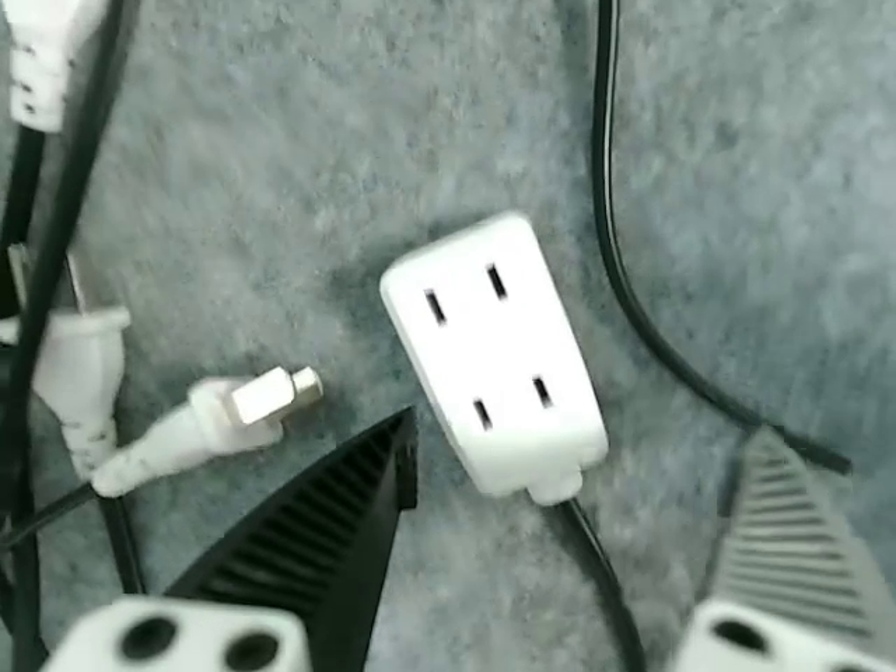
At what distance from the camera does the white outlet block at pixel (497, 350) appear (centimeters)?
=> Its depth is about 11.7 cm.
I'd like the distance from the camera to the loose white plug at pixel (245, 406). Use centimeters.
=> It's 13.2 cm away.
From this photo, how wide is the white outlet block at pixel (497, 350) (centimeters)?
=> Somewhere near 2.9 cm.
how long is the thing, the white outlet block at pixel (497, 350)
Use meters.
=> I make the white outlet block at pixel (497, 350) about 0.058 m.
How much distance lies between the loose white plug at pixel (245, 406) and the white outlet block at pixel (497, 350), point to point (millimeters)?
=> I get 55 mm.
